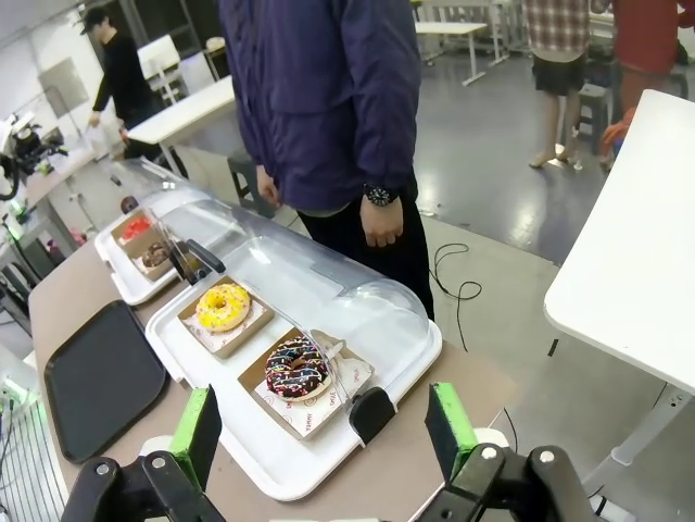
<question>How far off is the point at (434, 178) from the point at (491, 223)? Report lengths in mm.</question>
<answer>Looks like 602 millimeters.</answer>
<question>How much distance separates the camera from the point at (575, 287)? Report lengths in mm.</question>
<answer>Close to 533 millimeters.</answer>
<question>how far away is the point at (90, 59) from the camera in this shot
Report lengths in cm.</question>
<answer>It's about 398.0 centimeters away.</answer>
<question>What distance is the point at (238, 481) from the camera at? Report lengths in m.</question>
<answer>The depth is 0.438 meters.</answer>
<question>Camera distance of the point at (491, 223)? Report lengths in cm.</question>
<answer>205.4 centimeters from the camera.</answer>
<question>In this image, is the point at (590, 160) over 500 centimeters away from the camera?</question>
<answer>No.</answer>
